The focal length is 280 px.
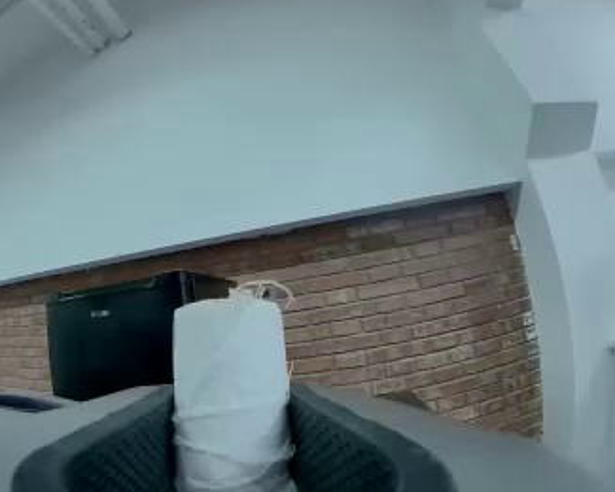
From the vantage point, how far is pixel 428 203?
3.500 feet

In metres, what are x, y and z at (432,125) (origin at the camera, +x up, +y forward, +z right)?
(0.459, 1.072, 0.500)

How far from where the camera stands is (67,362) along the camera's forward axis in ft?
1.55

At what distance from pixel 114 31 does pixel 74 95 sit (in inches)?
17.77

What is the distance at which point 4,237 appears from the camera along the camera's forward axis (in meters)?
1.00

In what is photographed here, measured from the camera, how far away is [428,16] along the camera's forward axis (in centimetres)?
119.1

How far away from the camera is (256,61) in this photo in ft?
3.75

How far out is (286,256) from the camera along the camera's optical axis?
1.12m

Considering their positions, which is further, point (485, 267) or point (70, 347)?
point (485, 267)

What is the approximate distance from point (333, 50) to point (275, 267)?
987 mm

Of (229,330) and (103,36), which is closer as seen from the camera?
(229,330)

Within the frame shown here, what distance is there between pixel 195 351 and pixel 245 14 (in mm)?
1682

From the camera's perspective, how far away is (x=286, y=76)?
112.2cm

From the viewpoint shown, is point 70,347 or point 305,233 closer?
point 70,347

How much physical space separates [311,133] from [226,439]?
110.0cm

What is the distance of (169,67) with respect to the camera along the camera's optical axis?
3.788 feet

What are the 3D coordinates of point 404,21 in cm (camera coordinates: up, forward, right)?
(105.5, 118.3, 51.3)

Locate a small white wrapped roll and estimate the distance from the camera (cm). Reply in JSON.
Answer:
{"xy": [231, 405], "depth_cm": 9.2}
